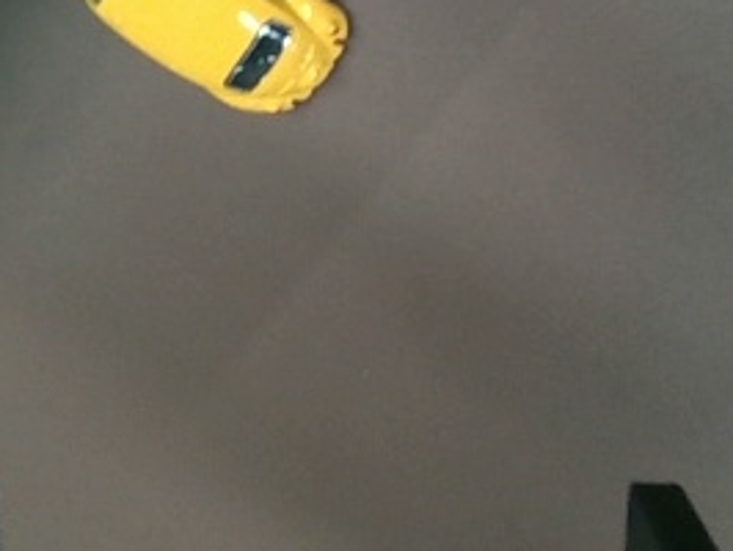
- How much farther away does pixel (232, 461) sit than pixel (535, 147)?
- 6.9 cm
